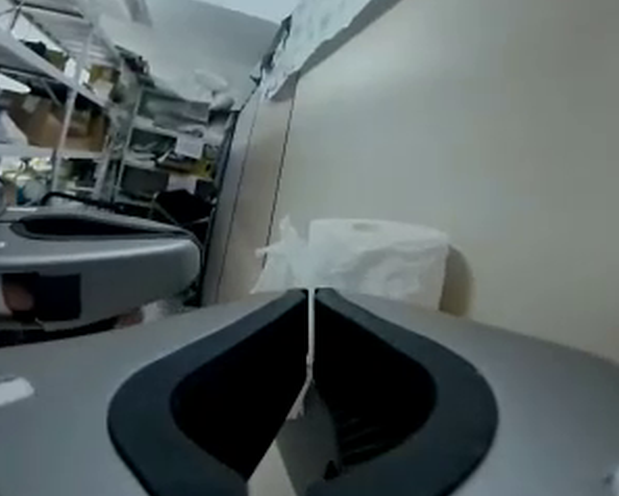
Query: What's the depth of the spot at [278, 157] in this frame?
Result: It's 84 cm away.
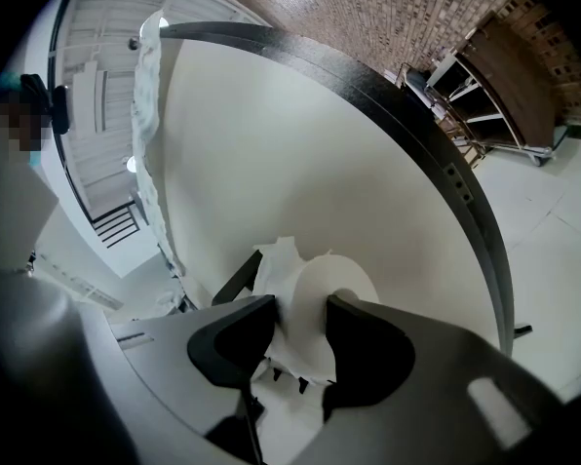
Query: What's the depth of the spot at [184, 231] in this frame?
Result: It's 41 cm away.
